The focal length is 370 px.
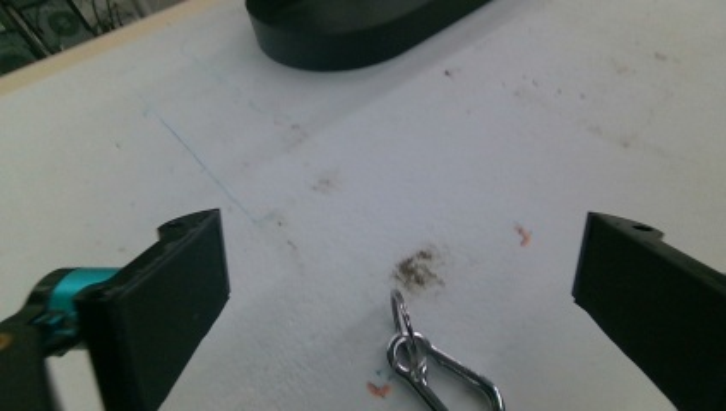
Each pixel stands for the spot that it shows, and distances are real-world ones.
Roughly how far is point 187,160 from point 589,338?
233 millimetres

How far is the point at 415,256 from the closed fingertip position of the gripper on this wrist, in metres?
0.069

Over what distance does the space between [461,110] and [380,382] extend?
0.557 ft

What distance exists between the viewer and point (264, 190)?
212mm

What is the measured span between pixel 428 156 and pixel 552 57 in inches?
5.24

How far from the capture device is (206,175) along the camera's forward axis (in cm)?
22.3

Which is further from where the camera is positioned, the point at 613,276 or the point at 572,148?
the point at 572,148

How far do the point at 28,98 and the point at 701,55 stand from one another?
1.625 feet

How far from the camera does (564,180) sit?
19.8 cm

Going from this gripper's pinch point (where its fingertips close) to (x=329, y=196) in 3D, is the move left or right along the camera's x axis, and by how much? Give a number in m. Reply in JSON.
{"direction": "left", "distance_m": 0.028}

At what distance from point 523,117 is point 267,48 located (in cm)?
19.3

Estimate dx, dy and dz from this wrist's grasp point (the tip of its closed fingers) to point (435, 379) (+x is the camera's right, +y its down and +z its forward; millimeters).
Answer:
(19, 61, 32)

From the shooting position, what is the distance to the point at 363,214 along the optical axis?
0.196 meters

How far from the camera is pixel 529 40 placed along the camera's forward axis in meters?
0.279

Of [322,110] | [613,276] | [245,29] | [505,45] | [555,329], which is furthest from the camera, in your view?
[245,29]

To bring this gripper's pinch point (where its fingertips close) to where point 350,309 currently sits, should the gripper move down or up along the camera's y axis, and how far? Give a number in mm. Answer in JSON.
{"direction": "down", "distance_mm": 39}

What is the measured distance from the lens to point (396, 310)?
16.2 cm

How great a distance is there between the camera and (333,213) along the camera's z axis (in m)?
0.198

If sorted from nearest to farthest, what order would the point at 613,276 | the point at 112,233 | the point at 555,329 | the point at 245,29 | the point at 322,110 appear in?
the point at 613,276 → the point at 555,329 → the point at 112,233 → the point at 322,110 → the point at 245,29

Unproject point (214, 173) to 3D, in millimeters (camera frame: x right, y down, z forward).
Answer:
(-89, -19, 223)

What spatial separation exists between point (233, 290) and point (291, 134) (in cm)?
10.7

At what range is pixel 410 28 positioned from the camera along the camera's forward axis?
0.270 meters

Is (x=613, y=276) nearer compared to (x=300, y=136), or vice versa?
(x=613, y=276)

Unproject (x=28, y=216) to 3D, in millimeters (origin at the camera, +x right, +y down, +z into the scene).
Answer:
(-195, 7, 215)

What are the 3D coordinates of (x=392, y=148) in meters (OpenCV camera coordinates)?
(0.018, -0.034, 0.223)

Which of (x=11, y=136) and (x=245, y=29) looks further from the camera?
(x=245, y=29)

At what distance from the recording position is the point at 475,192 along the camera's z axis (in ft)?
0.650
